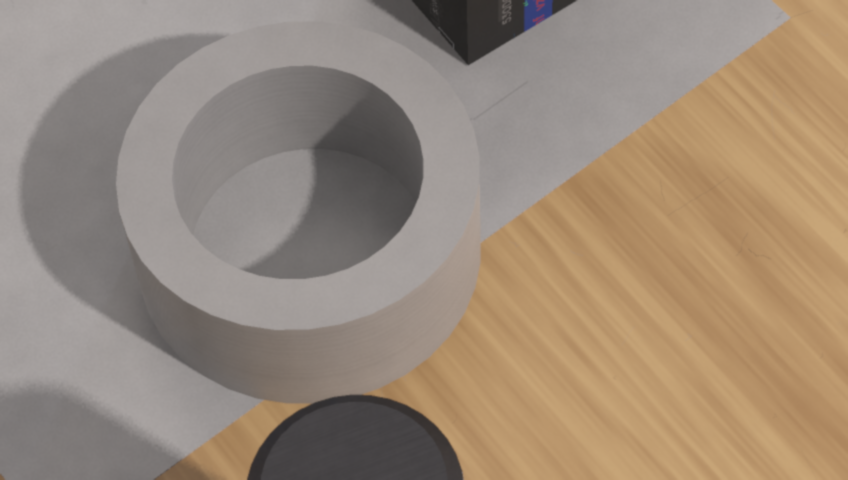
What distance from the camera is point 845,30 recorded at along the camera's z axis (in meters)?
0.79

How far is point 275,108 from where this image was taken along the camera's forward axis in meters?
0.74

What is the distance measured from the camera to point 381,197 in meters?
0.76

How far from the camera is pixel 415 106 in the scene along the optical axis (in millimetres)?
717

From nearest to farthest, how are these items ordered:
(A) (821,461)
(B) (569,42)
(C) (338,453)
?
(C) (338,453) → (A) (821,461) → (B) (569,42)

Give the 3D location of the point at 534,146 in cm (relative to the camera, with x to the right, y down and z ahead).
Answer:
(3.6, -3.1, 76.6)

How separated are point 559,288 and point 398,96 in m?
0.08

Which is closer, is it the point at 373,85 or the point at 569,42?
the point at 373,85

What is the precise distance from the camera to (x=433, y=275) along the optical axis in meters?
0.69

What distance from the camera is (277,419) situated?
2.359ft

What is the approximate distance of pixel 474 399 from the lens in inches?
28.37

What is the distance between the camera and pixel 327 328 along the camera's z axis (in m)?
0.68

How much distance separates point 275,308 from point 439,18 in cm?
14.4

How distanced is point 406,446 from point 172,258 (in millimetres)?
152

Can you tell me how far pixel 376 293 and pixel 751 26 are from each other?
0.600 feet

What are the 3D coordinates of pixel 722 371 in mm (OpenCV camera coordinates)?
(92, 41, 723)

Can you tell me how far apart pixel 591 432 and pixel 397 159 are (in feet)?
0.36

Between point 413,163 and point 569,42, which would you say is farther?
point 569,42

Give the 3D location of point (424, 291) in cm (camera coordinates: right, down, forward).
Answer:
(0.0, 1.5, 69.1)

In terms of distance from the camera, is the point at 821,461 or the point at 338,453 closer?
the point at 338,453

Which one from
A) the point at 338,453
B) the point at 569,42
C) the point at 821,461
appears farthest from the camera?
the point at 569,42

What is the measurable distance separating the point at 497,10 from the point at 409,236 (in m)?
0.11

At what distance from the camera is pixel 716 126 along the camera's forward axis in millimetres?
768
